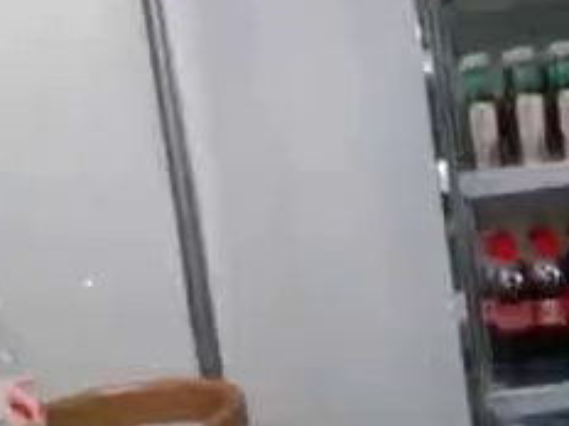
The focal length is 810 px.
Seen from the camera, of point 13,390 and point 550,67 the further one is point 550,67.
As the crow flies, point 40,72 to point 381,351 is 1.03 m.
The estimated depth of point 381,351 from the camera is 1.86 m.
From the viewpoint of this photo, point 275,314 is 1.93 m away.
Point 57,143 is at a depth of 2.06 m.
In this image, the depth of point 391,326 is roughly 1.85 m.
